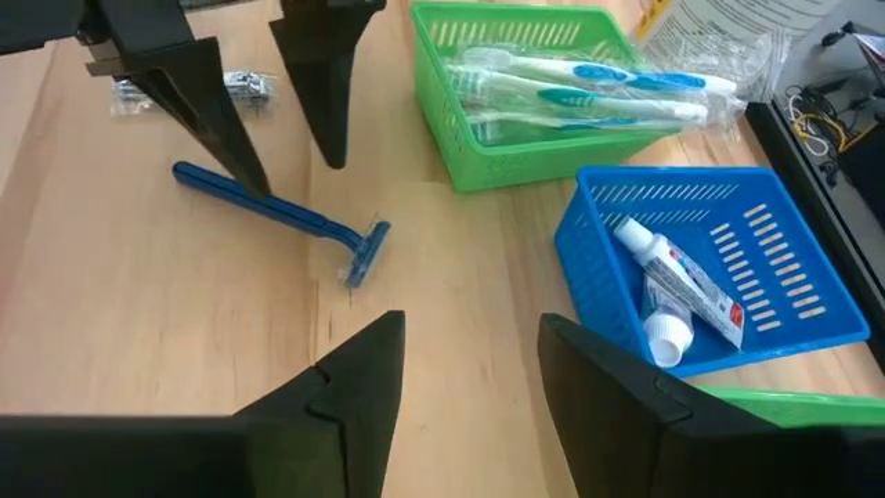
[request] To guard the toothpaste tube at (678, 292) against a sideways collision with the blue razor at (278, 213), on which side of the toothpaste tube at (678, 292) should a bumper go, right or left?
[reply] Left.
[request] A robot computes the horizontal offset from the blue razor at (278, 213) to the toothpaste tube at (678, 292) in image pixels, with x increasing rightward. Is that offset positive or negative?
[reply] Positive.
